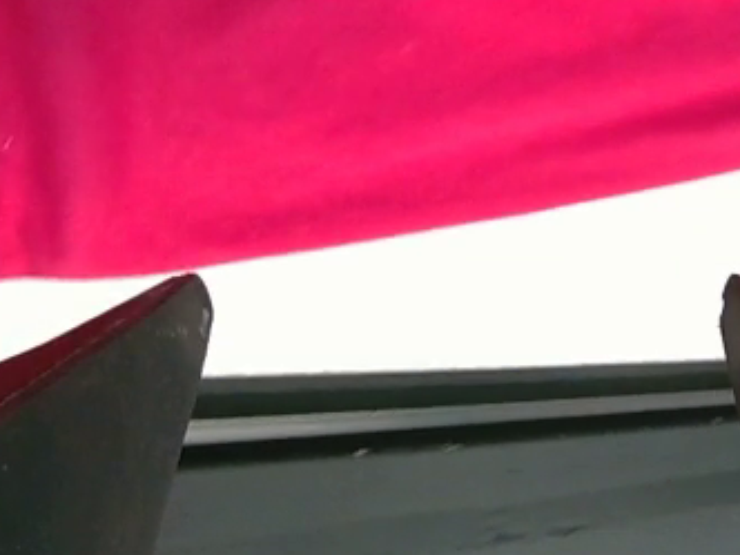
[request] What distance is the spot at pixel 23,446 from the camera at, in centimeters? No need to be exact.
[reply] roughly 10 centimeters
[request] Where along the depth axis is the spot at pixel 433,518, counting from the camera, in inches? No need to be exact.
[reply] roughly 14 inches
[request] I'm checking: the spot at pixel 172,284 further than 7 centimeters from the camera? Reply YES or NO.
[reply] YES
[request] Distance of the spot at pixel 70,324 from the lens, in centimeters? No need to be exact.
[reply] roughly 25 centimeters
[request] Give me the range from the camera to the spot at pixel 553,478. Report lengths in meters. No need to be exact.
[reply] roughly 0.38 meters
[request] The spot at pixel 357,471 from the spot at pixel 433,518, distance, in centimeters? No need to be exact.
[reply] roughly 5 centimeters
